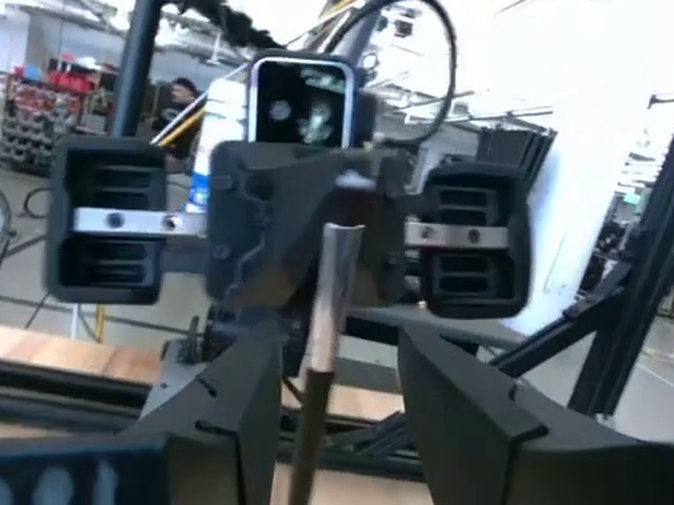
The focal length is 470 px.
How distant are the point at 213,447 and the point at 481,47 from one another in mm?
4555

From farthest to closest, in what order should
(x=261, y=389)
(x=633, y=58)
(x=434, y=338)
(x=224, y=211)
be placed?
1. (x=633, y=58)
2. (x=224, y=211)
3. (x=434, y=338)
4. (x=261, y=389)

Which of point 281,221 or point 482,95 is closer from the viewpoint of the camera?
point 281,221

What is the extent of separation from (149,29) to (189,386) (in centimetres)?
79.8

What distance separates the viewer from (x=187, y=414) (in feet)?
0.203

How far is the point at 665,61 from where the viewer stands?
3.514 m

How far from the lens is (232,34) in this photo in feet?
2.768

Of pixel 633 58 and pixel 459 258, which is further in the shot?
pixel 633 58

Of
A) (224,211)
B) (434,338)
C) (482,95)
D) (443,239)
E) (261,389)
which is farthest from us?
(482,95)

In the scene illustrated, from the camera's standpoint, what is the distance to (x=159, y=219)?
168 mm

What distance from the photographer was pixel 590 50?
3.631m

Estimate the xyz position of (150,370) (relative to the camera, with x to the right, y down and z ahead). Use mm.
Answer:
(-204, 129, 499)

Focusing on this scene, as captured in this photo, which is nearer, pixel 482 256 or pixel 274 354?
pixel 274 354

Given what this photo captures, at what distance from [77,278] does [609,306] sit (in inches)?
18.01

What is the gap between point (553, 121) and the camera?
12.407 feet

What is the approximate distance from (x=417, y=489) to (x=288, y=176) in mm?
415

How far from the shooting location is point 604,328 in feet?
1.526

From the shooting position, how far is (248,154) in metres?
0.159

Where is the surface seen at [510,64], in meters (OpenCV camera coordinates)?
(1.412, -1.540, 3.981)

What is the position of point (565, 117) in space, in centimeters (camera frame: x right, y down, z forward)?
(173.5, -103.2, 372.4)

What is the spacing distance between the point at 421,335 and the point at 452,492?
0.098 feet

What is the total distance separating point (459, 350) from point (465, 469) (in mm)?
23

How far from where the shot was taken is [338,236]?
0.122 m
